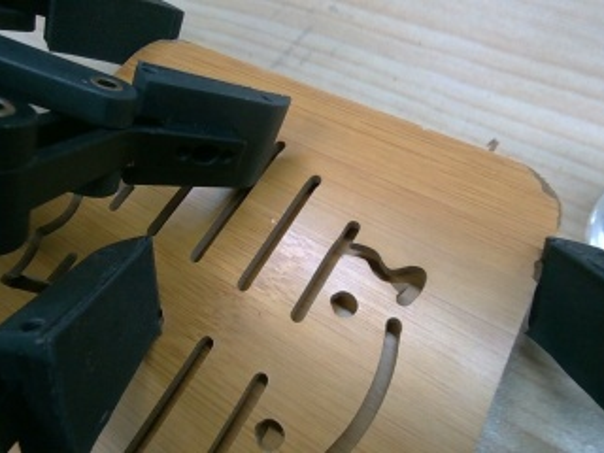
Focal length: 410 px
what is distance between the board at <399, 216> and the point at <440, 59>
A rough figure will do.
88 millimetres
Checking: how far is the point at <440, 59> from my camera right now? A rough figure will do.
149 millimetres
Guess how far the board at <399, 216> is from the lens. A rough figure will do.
90 millimetres
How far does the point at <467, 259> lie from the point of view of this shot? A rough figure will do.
85 millimetres
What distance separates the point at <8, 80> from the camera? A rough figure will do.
62 millimetres
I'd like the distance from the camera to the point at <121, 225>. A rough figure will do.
98 millimetres
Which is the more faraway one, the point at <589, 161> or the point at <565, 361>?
the point at <589, 161>
